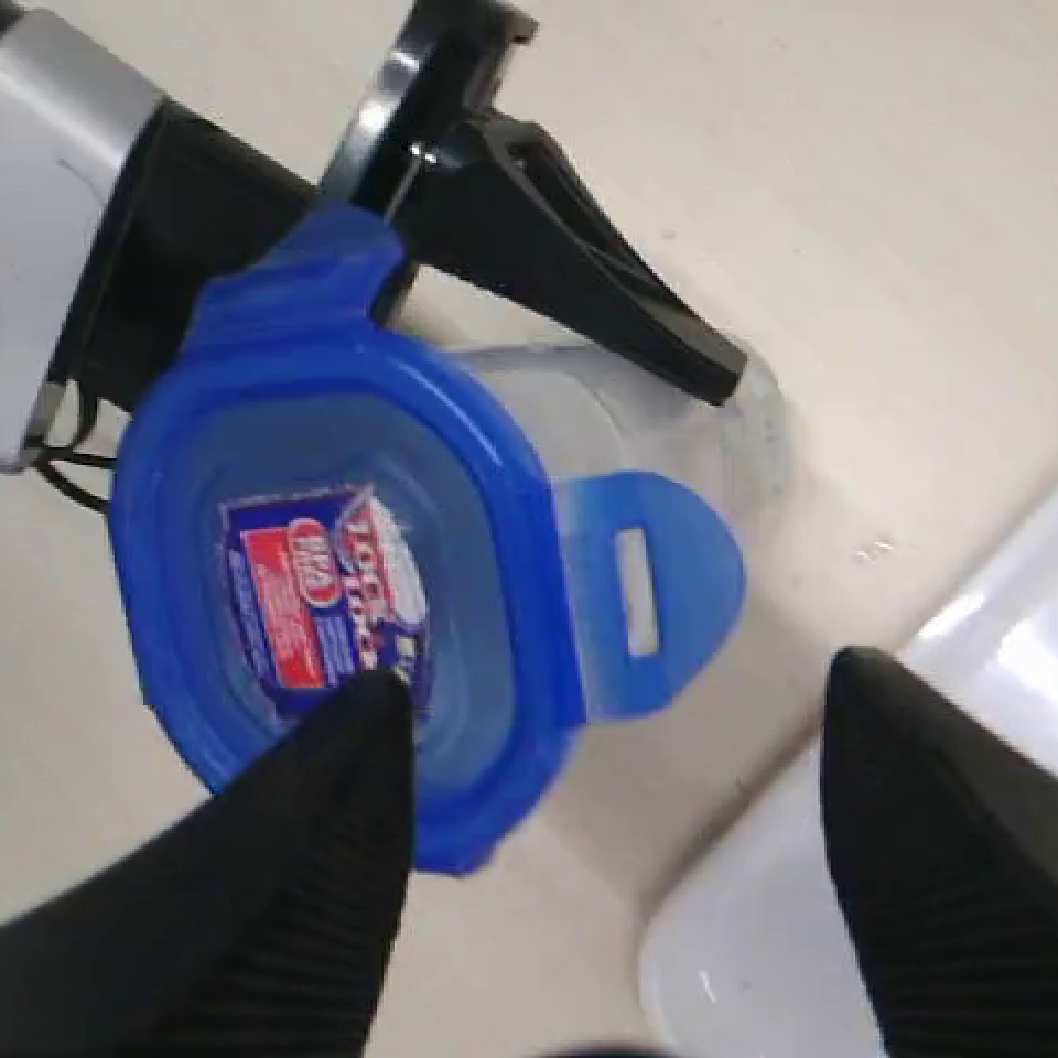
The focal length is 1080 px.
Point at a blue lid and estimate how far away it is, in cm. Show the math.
Location: (333, 508)
Endpoints: (187, 344), (507, 829)
Size in pixels = √((507 - 187)² + (829 - 344)²) = 581 px
Actual size ≈ 8.4 cm
Distance from the camera = focal length · actual size / size in pixels = 1080 · 8.4 / 581 = 15.6 cm
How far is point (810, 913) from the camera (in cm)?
30.8
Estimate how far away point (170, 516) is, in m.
0.16
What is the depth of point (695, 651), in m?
0.16
